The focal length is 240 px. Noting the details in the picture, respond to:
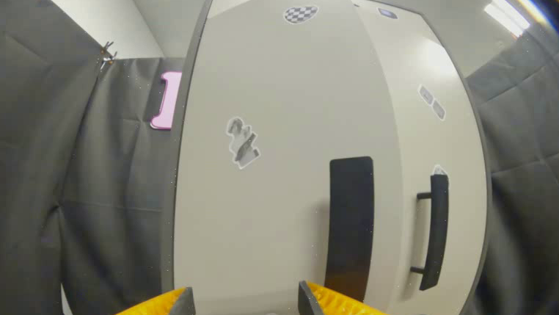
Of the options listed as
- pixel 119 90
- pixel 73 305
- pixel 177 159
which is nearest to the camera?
pixel 177 159

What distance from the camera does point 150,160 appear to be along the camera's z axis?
81.5 cm

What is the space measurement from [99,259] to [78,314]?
13.55 inches

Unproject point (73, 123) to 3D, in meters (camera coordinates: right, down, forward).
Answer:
(-0.862, -0.185, 0.706)

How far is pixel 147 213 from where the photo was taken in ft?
2.386

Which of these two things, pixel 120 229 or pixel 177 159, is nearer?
pixel 177 159

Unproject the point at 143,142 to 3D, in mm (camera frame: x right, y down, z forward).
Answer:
(-547, -78, 835)

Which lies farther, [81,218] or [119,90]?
[119,90]

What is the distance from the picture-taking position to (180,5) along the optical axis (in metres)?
1.832

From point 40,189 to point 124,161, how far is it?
37.6cm

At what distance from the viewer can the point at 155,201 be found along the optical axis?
29.75 inches

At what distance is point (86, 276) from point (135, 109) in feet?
2.724

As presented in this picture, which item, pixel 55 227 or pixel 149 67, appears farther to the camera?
pixel 149 67

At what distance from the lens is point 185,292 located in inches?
4.68

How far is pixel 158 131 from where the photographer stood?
87.6cm

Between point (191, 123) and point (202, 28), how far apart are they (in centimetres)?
24.5

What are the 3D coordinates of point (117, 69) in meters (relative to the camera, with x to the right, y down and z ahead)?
(-0.804, -0.540, 0.919)

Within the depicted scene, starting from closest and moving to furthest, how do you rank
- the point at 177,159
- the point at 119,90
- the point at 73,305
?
the point at 177,159, the point at 73,305, the point at 119,90

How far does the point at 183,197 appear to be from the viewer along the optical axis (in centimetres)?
27.7

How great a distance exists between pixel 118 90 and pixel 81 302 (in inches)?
43.08

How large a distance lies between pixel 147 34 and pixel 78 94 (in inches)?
75.26

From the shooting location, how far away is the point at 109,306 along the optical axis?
53.0 centimetres

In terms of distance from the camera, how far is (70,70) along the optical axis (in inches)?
26.36
